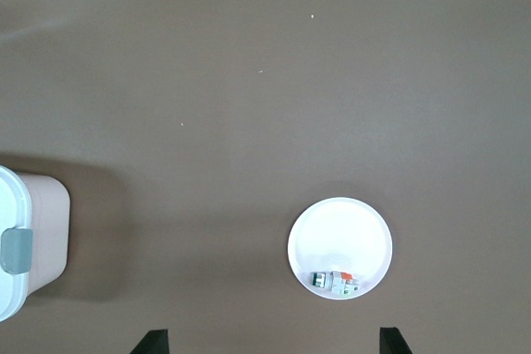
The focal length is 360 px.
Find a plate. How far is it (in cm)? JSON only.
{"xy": [339, 235], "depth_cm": 64.4}
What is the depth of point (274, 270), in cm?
65.7
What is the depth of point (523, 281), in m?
0.647
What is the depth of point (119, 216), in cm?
65.4
